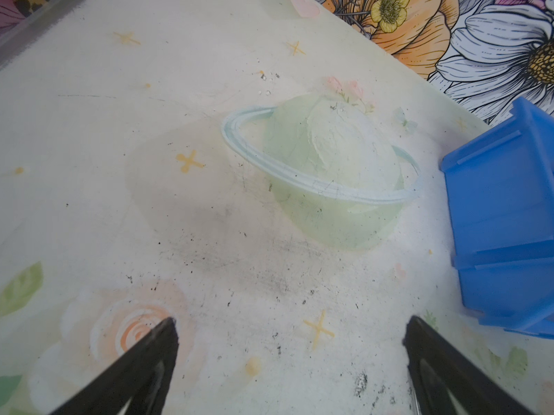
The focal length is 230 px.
Seen from the wrist camera, the blue bin at pixel (x=544, y=239) is offset from the fingertips by 0.236 meters right.
